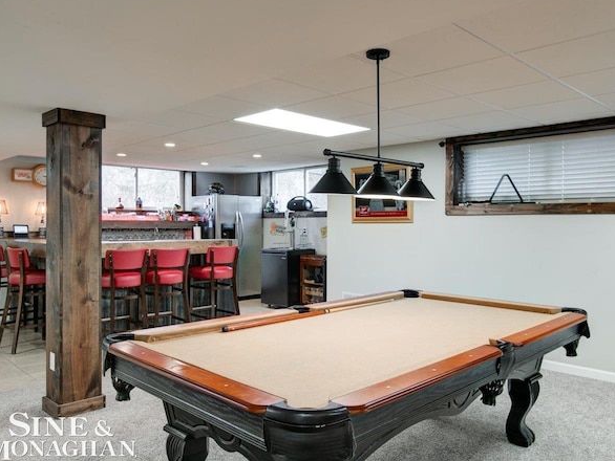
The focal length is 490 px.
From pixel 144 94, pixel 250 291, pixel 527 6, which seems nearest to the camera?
pixel 527 6

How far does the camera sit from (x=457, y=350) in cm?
227

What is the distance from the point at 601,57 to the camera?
8.54 feet

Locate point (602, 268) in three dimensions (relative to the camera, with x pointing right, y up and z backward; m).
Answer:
(2.56, -0.33, -4.25)

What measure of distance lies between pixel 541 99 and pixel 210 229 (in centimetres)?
572

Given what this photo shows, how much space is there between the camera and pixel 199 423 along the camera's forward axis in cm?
208

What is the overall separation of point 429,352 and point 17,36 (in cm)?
220

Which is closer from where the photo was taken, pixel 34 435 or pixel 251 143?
pixel 34 435

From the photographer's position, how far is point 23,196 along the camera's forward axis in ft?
23.2

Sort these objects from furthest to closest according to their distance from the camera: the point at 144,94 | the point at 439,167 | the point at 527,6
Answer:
the point at 439,167, the point at 144,94, the point at 527,6

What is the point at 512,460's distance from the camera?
2.82 m

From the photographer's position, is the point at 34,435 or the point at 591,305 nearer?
the point at 34,435

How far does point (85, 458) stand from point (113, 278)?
7.73ft

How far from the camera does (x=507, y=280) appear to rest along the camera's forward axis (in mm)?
4810

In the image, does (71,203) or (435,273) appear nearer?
(71,203)

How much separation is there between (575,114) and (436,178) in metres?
1.62

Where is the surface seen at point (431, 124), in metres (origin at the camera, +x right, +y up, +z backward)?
(1.12, 0.96, -4.43)

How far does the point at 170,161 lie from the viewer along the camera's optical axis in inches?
282

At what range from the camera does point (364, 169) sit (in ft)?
19.8

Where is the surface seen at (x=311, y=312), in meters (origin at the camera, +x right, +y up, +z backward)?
(0.02, -0.52, -3.12)

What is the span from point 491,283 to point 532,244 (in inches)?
22.1

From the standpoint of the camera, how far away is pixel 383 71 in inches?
114

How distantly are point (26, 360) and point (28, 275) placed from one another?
92cm
